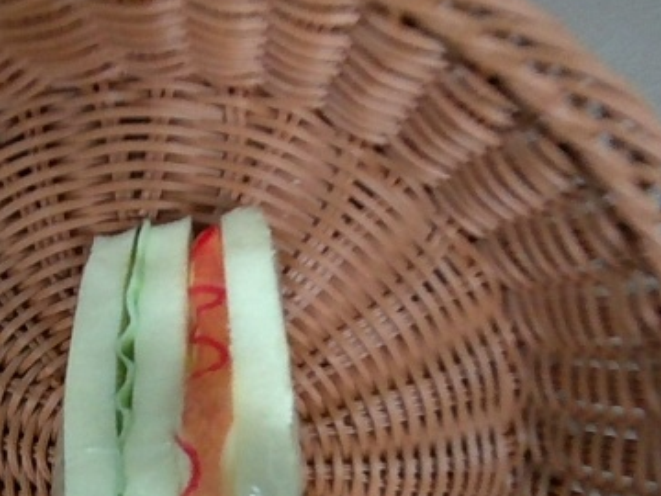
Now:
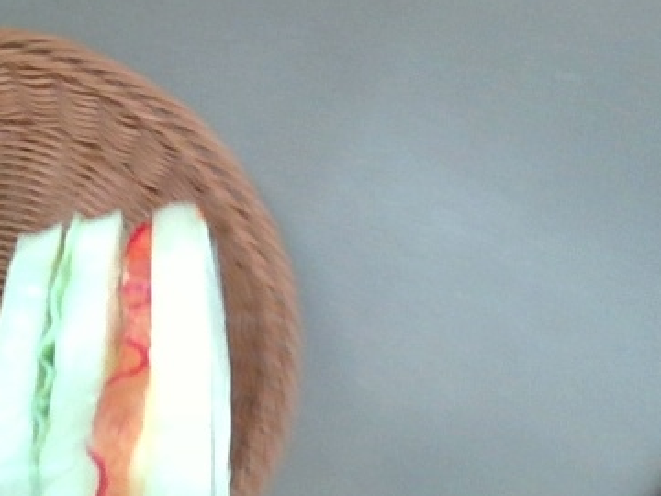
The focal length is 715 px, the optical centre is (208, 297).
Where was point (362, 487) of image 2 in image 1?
out of view
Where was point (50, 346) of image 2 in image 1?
moved
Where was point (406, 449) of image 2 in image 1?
out of view
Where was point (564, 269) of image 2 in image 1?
out of view
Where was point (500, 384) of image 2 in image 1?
out of view
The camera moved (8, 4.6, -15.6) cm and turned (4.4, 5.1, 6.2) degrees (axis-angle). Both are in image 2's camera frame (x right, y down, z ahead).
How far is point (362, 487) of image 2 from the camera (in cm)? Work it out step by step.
In image 1: out of view, so can't triangulate
Estimated depth: about 40.7 cm
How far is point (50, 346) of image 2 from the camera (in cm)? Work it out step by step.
In image 1: it moved, so can't triangulate
Estimated depth: about 15.1 cm
